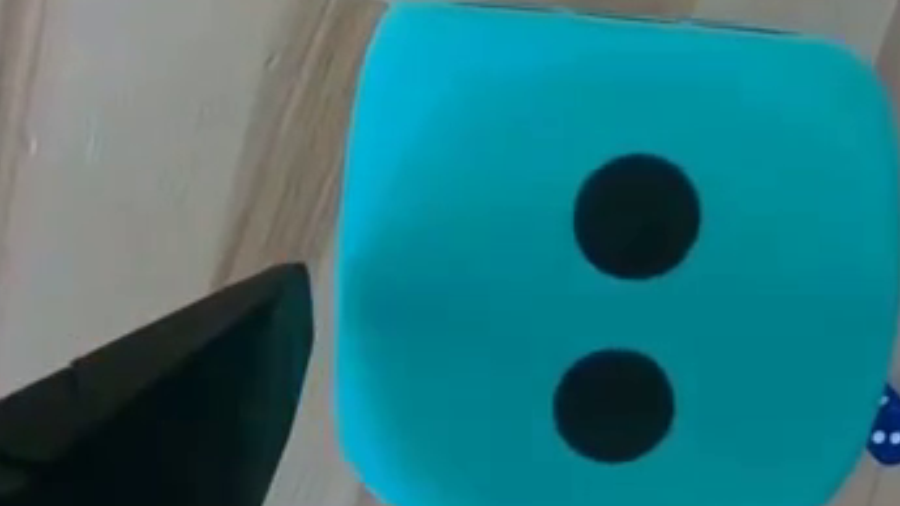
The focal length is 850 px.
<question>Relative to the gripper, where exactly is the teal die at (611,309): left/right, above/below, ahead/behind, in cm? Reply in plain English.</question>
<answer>Shift 0.1 cm left, 0.4 cm down and 0.2 cm forward.</answer>
